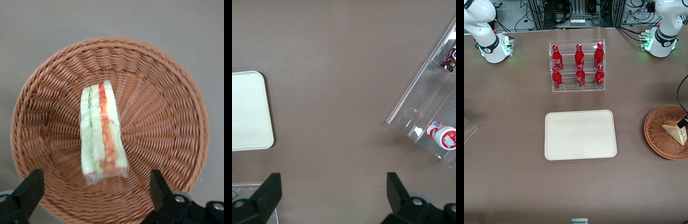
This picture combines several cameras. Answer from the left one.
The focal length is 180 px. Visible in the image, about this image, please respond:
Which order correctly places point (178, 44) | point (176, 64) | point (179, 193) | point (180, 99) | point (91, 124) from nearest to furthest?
point (179, 193)
point (91, 124)
point (176, 64)
point (180, 99)
point (178, 44)

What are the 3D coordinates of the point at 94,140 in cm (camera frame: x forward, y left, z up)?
(20.8, 2.1, -3.3)

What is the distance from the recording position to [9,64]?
300 millimetres

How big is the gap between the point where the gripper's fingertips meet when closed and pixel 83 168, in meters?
0.034

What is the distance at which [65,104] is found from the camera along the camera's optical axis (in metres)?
0.300

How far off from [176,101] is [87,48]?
159 millimetres

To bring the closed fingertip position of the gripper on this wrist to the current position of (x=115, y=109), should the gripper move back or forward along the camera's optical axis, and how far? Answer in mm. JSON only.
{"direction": "forward", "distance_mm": 80}

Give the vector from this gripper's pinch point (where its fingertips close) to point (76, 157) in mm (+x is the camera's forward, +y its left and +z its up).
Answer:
(142, 48, -22)

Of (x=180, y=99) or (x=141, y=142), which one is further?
(x=141, y=142)

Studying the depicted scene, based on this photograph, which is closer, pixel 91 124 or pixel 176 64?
pixel 91 124

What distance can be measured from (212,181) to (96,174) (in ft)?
0.853

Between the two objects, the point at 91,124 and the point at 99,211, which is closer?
the point at 91,124

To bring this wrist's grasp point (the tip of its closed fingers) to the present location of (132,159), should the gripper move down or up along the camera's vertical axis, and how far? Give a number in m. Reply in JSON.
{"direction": "down", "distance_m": 0.028}

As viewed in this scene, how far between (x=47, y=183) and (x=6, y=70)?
19.8 cm

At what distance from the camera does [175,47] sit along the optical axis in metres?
0.307

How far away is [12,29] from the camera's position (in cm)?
29.5

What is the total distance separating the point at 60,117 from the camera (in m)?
0.301

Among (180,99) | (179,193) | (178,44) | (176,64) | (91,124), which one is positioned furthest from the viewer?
(178,44)

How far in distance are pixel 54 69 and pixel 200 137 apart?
0.237 metres

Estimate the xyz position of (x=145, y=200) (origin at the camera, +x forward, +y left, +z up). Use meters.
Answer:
(0.298, -0.055, -0.148)

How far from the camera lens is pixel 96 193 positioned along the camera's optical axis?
0.313m

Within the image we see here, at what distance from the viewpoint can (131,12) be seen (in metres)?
0.298

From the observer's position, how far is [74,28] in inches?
11.73

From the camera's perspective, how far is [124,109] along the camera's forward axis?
0.302 metres

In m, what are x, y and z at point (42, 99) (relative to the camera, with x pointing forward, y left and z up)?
(0.279, 0.108, 0.018)

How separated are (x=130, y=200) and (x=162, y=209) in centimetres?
23.3

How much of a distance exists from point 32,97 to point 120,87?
5.31 inches
